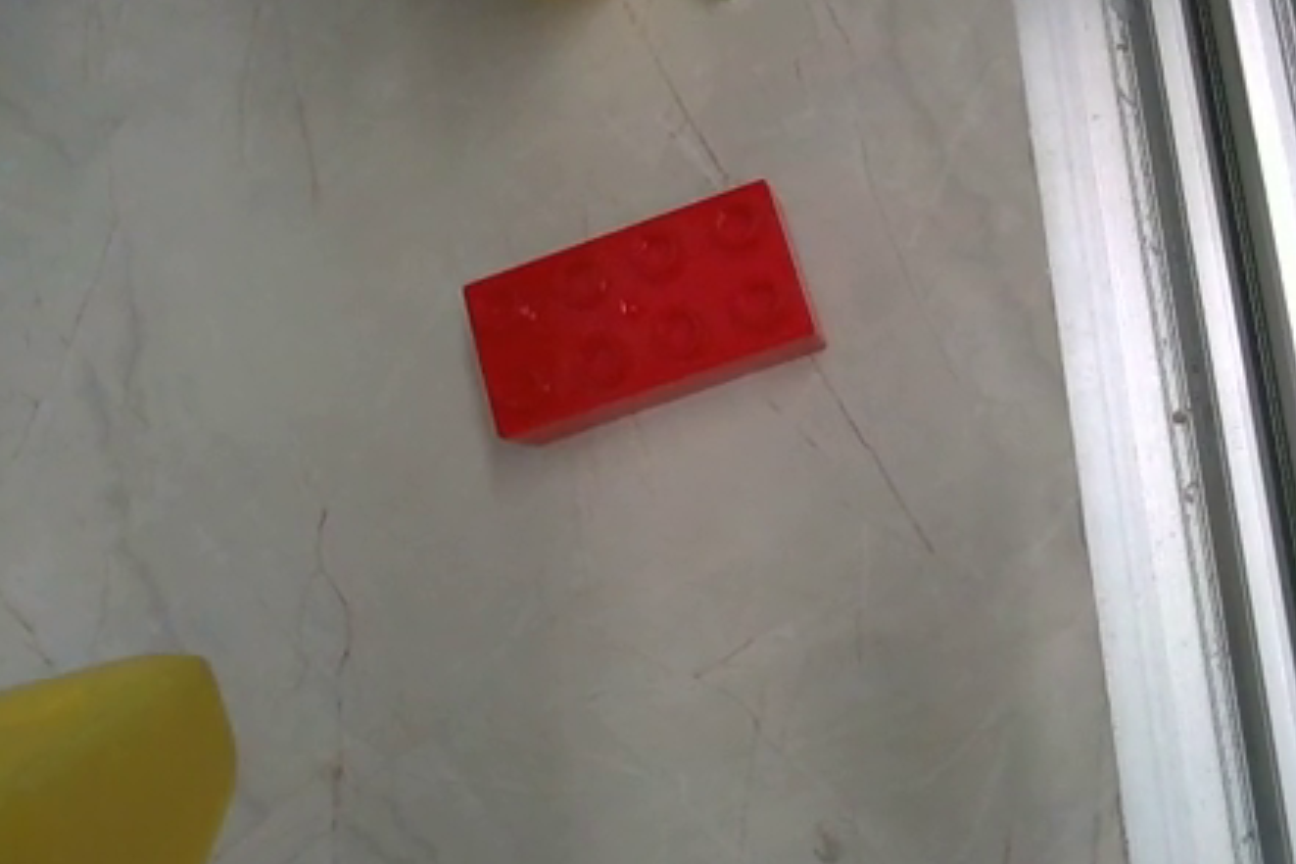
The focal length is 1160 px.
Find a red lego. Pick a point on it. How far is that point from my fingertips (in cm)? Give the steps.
Where the fingertips would meet: pixel (804, 719), depth ≈ 9.3 cm
Red lego: pixel (671, 307), depth ≈ 21.8 cm
Forward = object depth - fingertip depth = 21.8 - 9.3 = 12.5 cm
Right of the fingertips ≈ -2.4 cm
Down from the fingertips ≈ -3.1 cm
Straight-line distance = √(forward² + right² + down²) = √(12.5² + (-2.4)² + (-3.1)²) = 13.1 cm
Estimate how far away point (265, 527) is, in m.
0.241
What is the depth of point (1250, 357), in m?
0.223
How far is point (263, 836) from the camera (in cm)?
22.7
